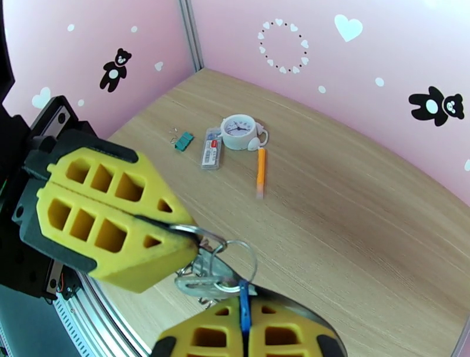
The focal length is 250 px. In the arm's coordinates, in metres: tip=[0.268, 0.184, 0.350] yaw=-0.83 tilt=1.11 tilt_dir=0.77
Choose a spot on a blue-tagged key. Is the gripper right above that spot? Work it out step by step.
Blue-tagged key: pixel (242, 305)
Going straight down, the gripper lands at: (260, 330)
Offset right in the picture ≈ -0.001 m
Offset up in the picture ≈ -0.001 m
Picture right, in the arm's axes = (cos(yaw), sin(yaw)) = (cos(-0.83), sin(-0.83)) = (0.675, -0.738)
Picture up, in the arm's axes = (-sin(yaw), cos(yaw)) = (0.738, 0.675)
Move = offset right * picture right + offset up * picture up = -0.001 * (0.675, -0.738) + (-0.001) * (0.738, 0.675) = (-0.001, 0.000) m
New position = tip + move = (0.268, 0.184) + (-0.001, 0.000) = (0.267, 0.184) m
Distance to move = sqrt((-0.001)^2 + 0.000^2) = 0.001 m
Lined up (within 0.02 m)? 0.001 < 0.02, so yes
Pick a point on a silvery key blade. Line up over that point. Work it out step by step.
Silvery key blade: pixel (200, 286)
Going straight down, the gripper lands at: (260, 330)
Offset right in the picture ≈ -0.019 m
Offset up in the picture ≈ 0.008 m
Picture right, in the arm's axes = (cos(yaw), sin(yaw)) = (cos(-0.83), sin(-0.83)) = (0.675, -0.738)
Picture up, in the arm's axes = (-sin(yaw), cos(yaw)) = (0.738, 0.675)
Move = offset right * picture right + offset up * picture up = -0.019 * (0.675, -0.738) + 0.008 * (0.738, 0.675) = (-0.007, 0.019) m
New position = tip + move = (0.268, 0.184) + (-0.007, 0.019) = (0.261, 0.203) m
Distance to move = sqrt((-0.007)^2 + 0.019^2) = 0.02025 m
Lined up before moving (within 0.02 m)? 0.02025 >= 0.02, so no
